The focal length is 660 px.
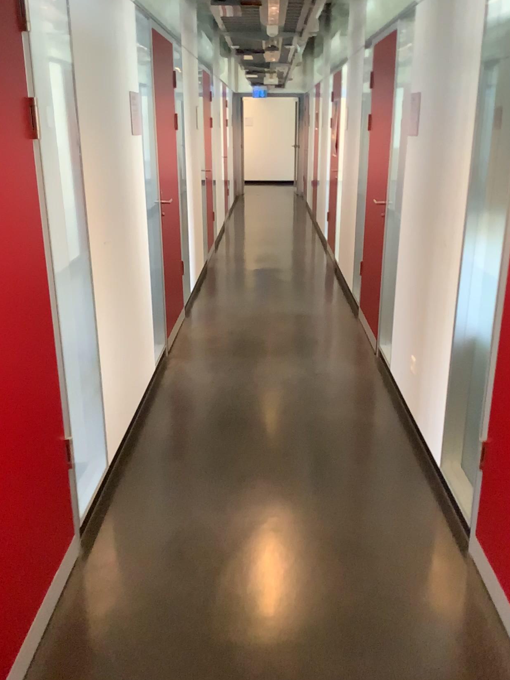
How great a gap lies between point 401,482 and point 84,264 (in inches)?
66.0

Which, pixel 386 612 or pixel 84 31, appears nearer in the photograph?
pixel 386 612

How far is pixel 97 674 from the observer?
6.44 ft

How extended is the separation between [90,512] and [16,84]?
1.64 meters

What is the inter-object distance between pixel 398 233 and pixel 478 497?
2014 mm

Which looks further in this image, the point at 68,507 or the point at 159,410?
the point at 159,410

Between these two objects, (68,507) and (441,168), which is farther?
(441,168)

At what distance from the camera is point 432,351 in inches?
125

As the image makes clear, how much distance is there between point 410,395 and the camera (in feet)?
11.7

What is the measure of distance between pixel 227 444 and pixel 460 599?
1.46m

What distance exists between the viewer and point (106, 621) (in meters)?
2.17

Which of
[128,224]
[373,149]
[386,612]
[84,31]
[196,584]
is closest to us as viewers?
[386,612]

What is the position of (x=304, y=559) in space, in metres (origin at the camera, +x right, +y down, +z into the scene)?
(0.19, 0.82, 2.46)

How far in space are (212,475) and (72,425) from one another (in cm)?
82

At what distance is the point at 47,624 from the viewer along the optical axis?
2.14 m

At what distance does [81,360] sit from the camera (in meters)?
2.61

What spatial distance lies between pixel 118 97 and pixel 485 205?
1.79 metres

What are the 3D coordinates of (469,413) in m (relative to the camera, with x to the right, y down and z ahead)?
(0.91, 0.31, 2.77)

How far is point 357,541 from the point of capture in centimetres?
257

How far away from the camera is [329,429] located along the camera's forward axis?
11.5 feet

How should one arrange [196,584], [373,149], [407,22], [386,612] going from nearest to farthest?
[386,612] → [196,584] → [407,22] → [373,149]

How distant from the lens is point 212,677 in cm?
194

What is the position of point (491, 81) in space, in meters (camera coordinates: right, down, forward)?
(0.87, -0.96, 2.43)
